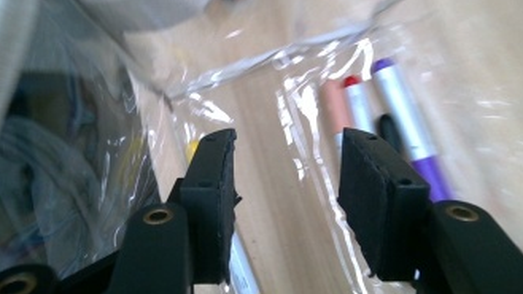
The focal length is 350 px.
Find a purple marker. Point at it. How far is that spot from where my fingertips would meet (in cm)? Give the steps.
Where the fingertips would meet: pixel (285, 151), depth ≈ 11.2 cm
Purple marker: pixel (422, 151), depth ≈ 27.2 cm
Ahead = object depth − fingertip depth = 27.2 − 11.2 = 16.0 cm
Right of the fingertips ≈ 12.0 cm
Down from the fingertips ≈ 1.0 cm
Total distance = √(ahead² + right² + down²) = √(16.0² + 12.0² + 1.0²) = 20.0 cm
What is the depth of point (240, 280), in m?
0.259
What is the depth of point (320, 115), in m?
0.294
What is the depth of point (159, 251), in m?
0.060
